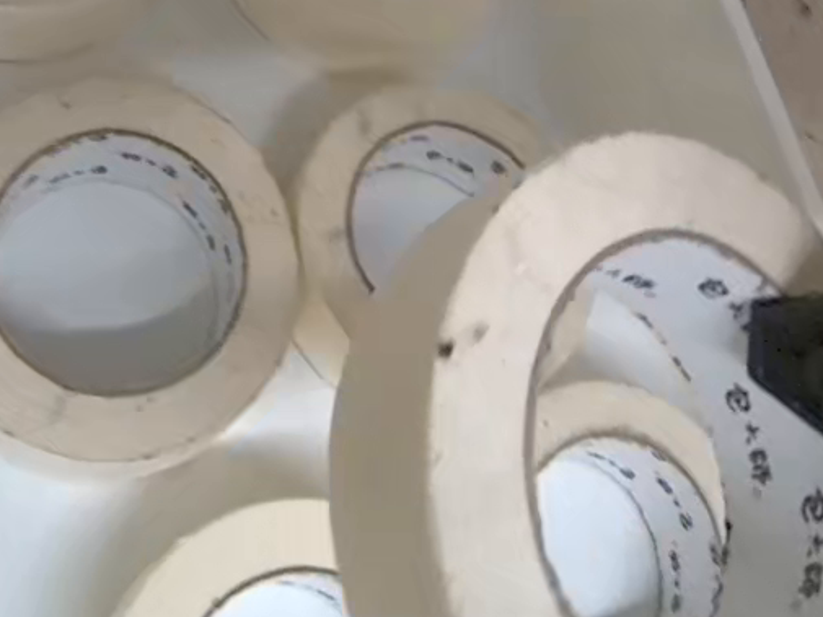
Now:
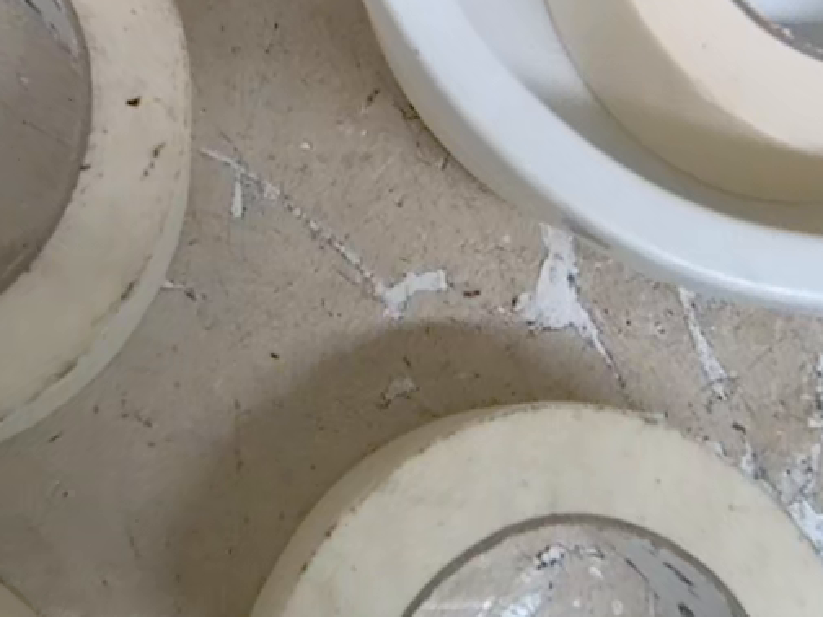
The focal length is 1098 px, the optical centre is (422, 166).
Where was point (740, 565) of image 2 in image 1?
out of view
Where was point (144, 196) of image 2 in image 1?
out of view
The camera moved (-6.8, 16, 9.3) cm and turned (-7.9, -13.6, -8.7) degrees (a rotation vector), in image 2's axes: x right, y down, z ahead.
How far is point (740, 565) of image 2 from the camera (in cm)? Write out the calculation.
Same point in image 1: out of view, so can't triangulate
Estimated depth ≈ 19.8 cm
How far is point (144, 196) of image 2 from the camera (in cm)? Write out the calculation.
Same point in image 1: out of view, so can't triangulate
Estimated depth ≈ 19.0 cm
